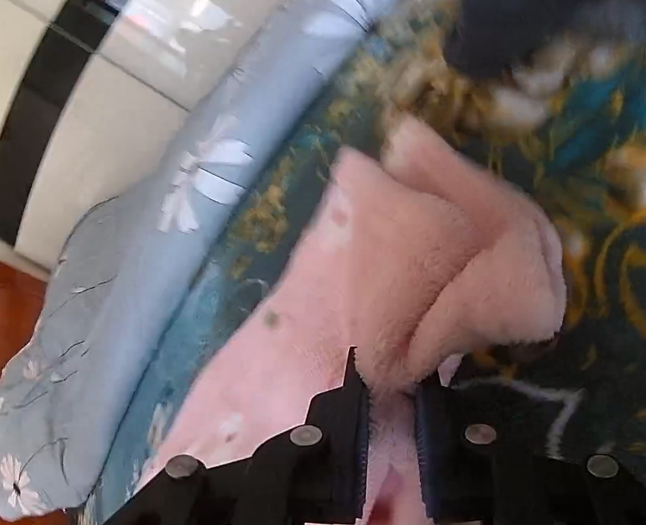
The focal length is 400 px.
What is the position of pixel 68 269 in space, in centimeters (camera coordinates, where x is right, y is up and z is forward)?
(-84.6, -2.4, 113.7)

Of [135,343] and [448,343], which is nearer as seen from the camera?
[448,343]

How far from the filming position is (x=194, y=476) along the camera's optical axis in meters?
0.070

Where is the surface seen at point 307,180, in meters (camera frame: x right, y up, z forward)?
(-0.013, 0.065, 0.318)

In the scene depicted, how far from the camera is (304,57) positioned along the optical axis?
1.229 feet

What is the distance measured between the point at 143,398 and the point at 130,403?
83 mm

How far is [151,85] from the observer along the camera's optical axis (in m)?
1.423

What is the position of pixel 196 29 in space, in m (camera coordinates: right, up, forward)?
(-0.533, 0.904, 1.351)

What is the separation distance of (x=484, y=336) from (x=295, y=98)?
1.149 ft

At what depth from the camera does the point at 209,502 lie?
69 mm

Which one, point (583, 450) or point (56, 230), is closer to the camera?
point (583, 450)

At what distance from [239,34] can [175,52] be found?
0.267m

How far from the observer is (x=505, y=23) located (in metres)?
0.142

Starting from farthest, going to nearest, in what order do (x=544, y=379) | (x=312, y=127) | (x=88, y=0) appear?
1. (x=88, y=0)
2. (x=312, y=127)
3. (x=544, y=379)

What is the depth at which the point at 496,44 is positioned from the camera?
0.155 m

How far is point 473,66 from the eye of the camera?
178 millimetres

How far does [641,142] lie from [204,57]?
1.636 meters

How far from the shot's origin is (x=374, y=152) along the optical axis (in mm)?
252

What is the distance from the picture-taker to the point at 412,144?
0.534 ft

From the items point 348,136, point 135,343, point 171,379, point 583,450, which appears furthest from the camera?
point 135,343

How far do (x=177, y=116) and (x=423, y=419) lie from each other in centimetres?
168.8

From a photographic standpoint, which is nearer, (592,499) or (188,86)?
(592,499)
